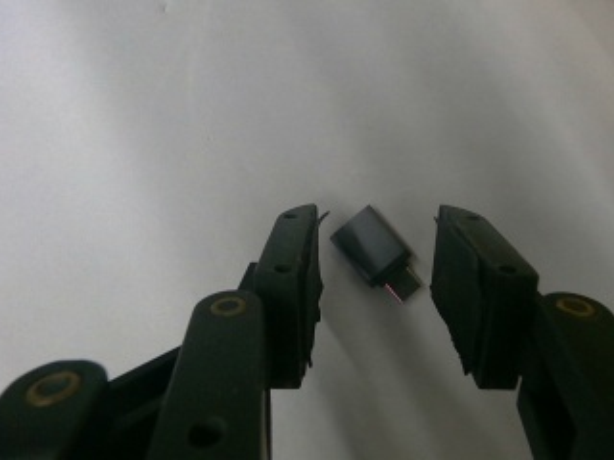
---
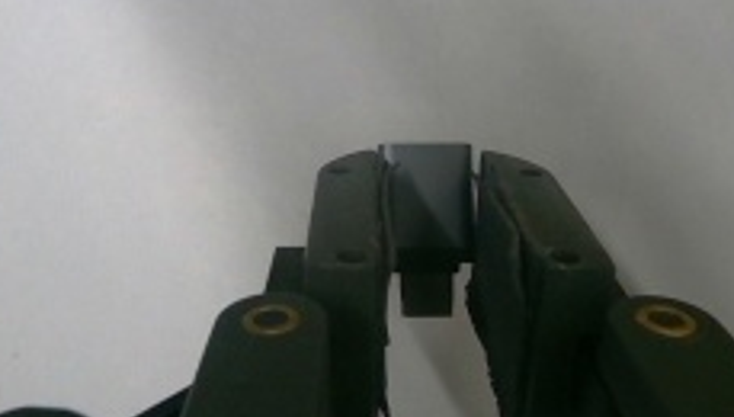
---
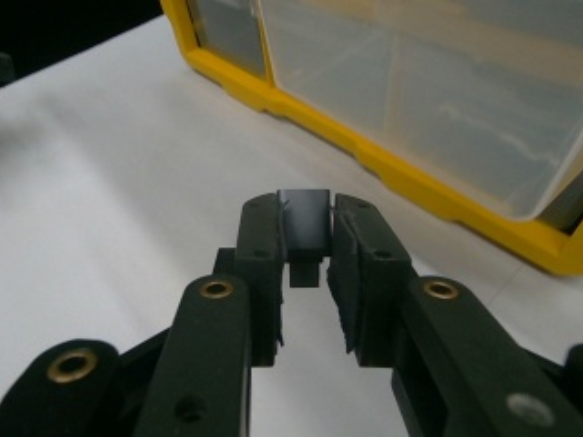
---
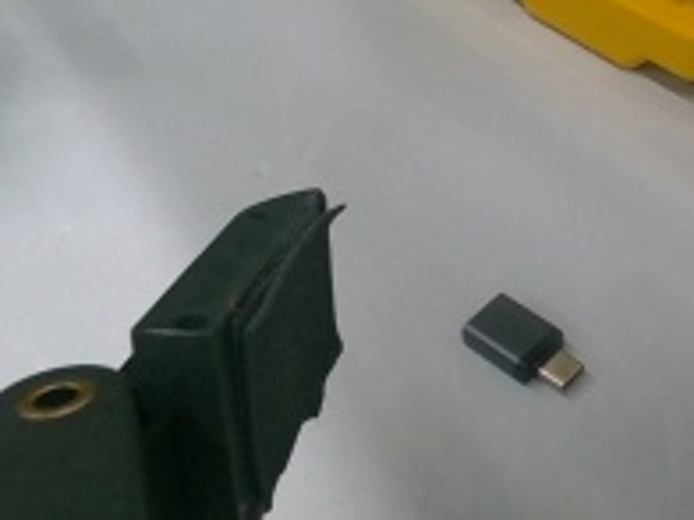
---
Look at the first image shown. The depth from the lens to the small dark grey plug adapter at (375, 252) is 11.3 cm.
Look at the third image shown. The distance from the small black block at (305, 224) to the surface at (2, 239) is 29.4 cm.
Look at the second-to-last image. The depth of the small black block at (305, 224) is 10.2 cm.
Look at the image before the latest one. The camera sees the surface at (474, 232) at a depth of 25.5 cm.
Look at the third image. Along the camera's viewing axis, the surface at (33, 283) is 26.3 cm out.
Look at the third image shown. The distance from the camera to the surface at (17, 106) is 41.2 cm.
